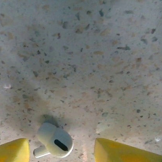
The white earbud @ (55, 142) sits 1 centimeter from the gripper's fingertips.
